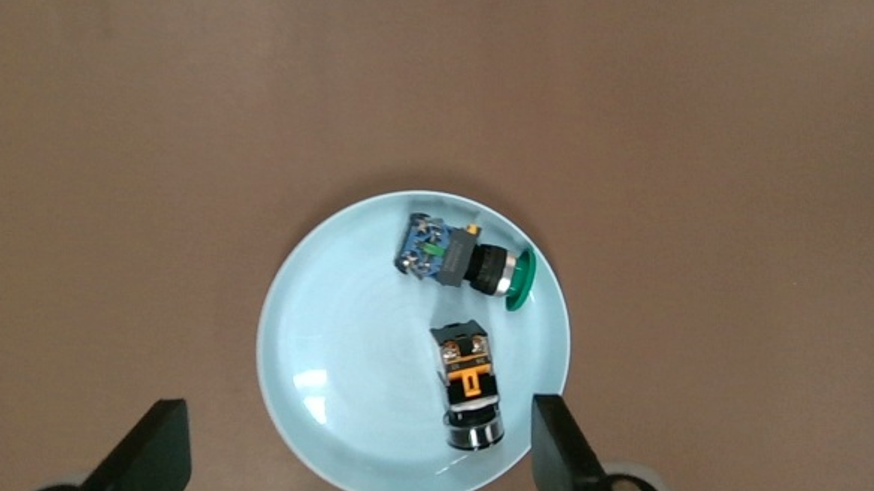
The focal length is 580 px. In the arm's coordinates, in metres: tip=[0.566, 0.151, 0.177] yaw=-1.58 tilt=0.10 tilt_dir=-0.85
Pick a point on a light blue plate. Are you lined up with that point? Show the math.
Light blue plate: pixel (350, 346)
Spot straight below the gripper: (360, 286)
Error right in the image ~ -0.007 m
Error up in the image ~ -0.037 m
Image right, in the arm's axes = (cos(yaw), sin(yaw)) = (cos(-1.58), sin(-1.58)) = (-0.009, -1.000)
Image up, in the arm's axes = (-sin(yaw), cos(yaw)) = (1.000, -0.009)
Move = error right * image right + error up * image up = -0.007 * (-0.009, -1.000) + (-0.037) * (1.000, -0.009) = (-0.037, 0.007) m
New position = tip + move = (0.566, 0.151) + (-0.037, 0.007) = (0.529, 0.158) m
Length of the move = sqrt((-0.037)**2 + 0.007**2) = 0.038 m
Lined up (within 0.02 m)? 0.038 >= 0.02, so no
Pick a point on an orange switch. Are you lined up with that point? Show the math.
Orange switch: pixel (466, 383)
Spot straight below the gripper: (360, 286)
Error right in the image ~ 0.058 m
Error up in the image ~ -0.051 m
Image right, in the arm's axes = (cos(yaw), sin(yaw)) = (cos(-1.58), sin(-1.58)) = (-0.009, -1.000)
Image up, in the arm's axes = (-sin(yaw), cos(yaw)) = (1.000, -0.009)
Move = error right * image right + error up * image up = 0.058 * (-0.009, -1.000) + (-0.051) * (1.000, -0.009) = (-0.052, -0.058) m
New position = tip + move = (0.566, 0.151) + (-0.052, -0.058) = (0.514, 0.093) m
Length of the move = sqrt((-0.052)**2 + (-0.058)**2) = 0.078 m
Lined up (within 0.02 m)? 0.078 >= 0.02, so no
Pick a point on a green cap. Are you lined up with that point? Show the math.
Green cap: pixel (463, 259)
Spot straight below the gripper: (360, 286)
Error right in the image ~ 0.059 m
Error up in the image ~ 0.018 m
Image right, in the arm's axes = (cos(yaw), sin(yaw)) = (cos(-1.58), sin(-1.58)) = (-0.009, -1.000)
Image up, in the arm's axes = (-sin(yaw), cos(yaw)) = (1.000, -0.009)
Move = error right * image right + error up * image up = 0.059 * (-0.009, -1.000) + 0.018 * (1.000, -0.009) = (0.017, -0.059) m
New position = tip + move = (0.566, 0.151) + (0.017, -0.059) = (0.583, 0.092) m
Length of the move = sqrt(0.017**2 + (-0.059)**2) = 0.061 m
Lined up (within 0.02 m)? 0.061 >= 0.02, so no
